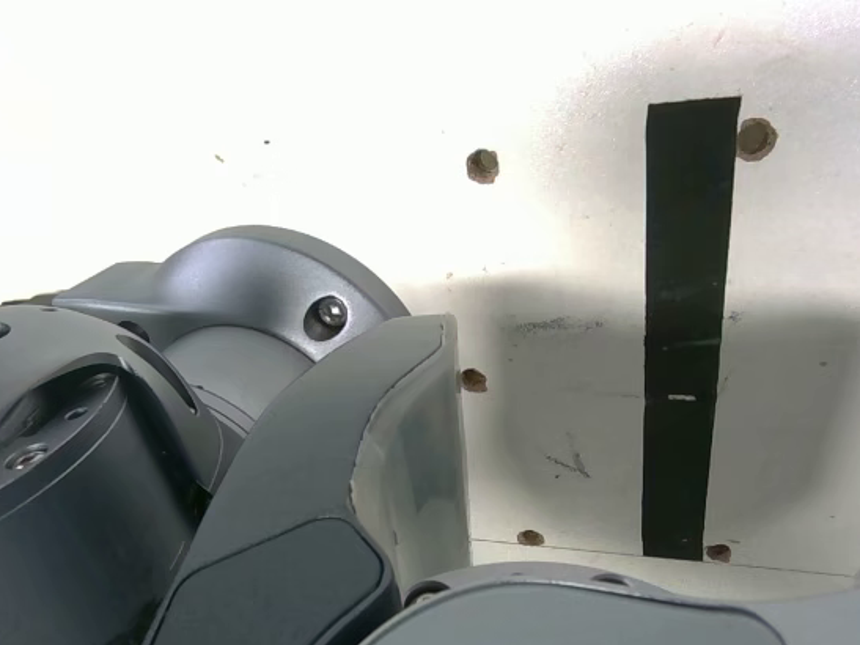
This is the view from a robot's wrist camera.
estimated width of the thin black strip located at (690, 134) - 19 millimetres.
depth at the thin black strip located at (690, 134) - 141 millimetres.
